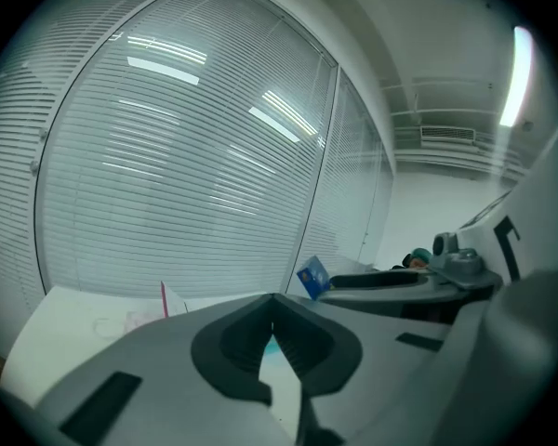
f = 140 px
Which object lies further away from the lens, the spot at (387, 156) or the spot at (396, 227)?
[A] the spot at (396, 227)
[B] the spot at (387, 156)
A
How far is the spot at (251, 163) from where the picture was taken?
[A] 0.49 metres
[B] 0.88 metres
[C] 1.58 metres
A
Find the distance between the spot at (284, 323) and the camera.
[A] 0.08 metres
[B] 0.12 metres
A
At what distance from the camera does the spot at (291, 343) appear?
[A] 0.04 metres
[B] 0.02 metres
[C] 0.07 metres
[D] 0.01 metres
C
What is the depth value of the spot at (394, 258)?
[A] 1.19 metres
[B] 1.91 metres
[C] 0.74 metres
B
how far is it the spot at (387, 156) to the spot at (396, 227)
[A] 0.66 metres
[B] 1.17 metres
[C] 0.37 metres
B
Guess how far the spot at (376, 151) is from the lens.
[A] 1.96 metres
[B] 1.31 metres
B
